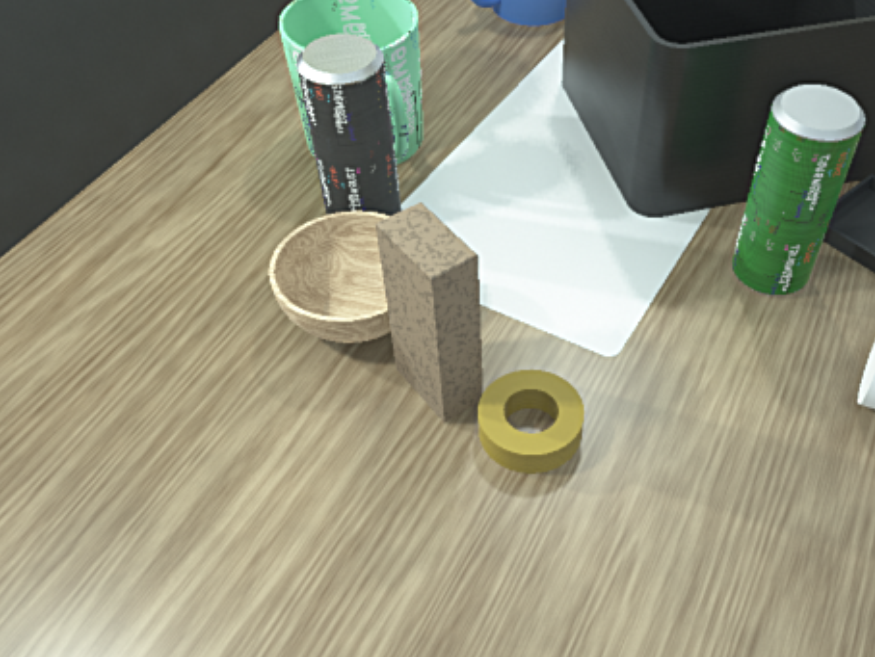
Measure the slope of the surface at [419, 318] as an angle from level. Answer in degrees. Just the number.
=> 90
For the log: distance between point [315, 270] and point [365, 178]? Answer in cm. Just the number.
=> 6.9
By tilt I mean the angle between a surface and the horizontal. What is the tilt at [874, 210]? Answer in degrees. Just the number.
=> 0
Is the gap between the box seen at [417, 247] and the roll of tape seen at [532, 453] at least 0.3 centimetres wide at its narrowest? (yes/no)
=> yes
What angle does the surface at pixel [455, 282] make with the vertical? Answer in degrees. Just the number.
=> 0
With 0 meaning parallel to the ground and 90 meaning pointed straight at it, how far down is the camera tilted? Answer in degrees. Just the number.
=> 48
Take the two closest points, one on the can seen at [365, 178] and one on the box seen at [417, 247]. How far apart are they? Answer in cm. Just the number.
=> 10.8
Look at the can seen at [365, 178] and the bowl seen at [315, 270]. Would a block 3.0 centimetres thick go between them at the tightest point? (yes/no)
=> no
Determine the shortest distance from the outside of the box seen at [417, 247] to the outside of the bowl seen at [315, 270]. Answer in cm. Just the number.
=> 0.8
